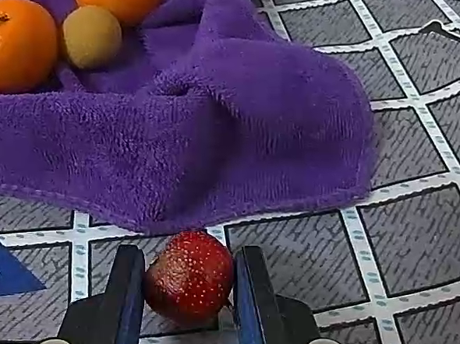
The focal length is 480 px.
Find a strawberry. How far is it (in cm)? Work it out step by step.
Pixel: (189, 286)
Opposite edges: (164, 317), (220, 242)
Size in the image = √((220 − 164)² + (317 − 242)²) = 94 px
Actual size ≈ 2.3 cm
Distance from the camera = focal length × actual size ÷ size in the image = 480 × 2.3 ÷ 94 = 11.7 cm
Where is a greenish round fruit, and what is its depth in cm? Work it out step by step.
Pixel: (92, 37)
Opposite edges: (62, 39), (121, 33)
Size in the image = √((121 − 62)² + (39 − 33)²) = 59 px
Actual size ≈ 2.5 cm
Distance from the camera = focal length × actual size ÷ size in the image = 480 × 2.5 ÷ 59 = 20.3 cm
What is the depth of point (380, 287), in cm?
12.6
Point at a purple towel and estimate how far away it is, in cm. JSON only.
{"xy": [40, 123], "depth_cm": 14.1}
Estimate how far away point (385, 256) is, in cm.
13.2
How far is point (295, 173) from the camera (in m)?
0.146
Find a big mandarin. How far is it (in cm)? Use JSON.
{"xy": [8, 43], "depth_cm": 17.3}
